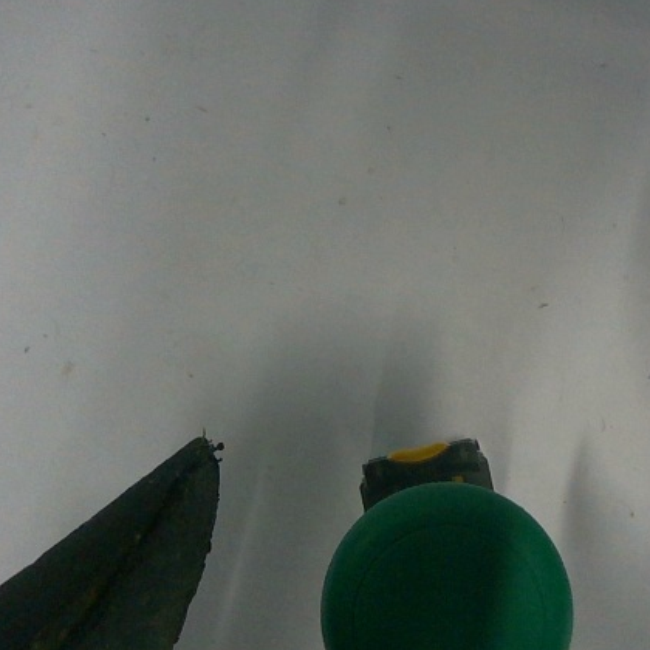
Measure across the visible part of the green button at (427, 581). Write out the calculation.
True size ≈ 3.6 cm
Endpoints: (325, 581), (568, 581)
Size in the image = 568 − 325 = 243 px
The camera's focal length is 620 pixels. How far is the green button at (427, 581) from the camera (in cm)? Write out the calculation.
Depth = focal length × true size / size in the image = 620 × 3.6 / 243 = 9.2 cm
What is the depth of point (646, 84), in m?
0.184
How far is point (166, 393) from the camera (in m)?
0.168
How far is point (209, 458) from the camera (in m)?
0.092
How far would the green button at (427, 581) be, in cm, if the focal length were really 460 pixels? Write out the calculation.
Depth = focal length × true size / size in the image = 460 × 3.6 / 243 = 6.8 cm
